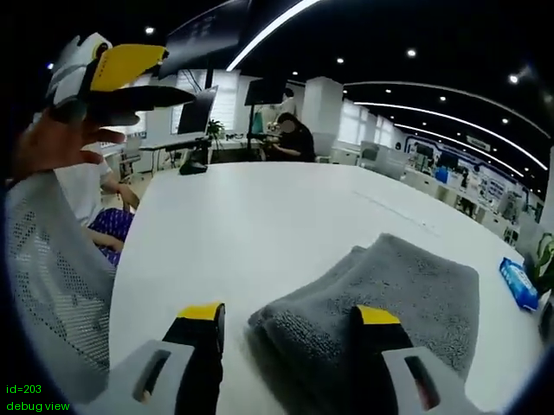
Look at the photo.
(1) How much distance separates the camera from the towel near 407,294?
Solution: 11.8 cm
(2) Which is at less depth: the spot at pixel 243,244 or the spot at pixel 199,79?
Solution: The spot at pixel 243,244
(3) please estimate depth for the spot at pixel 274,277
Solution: 18.4 cm
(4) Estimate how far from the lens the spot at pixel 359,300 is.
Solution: 12.1 cm
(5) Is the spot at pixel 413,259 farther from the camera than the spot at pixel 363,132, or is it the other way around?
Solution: The spot at pixel 363,132
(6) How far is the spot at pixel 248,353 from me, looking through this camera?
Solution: 10.6 cm
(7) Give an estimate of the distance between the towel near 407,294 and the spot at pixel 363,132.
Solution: 645.5 cm
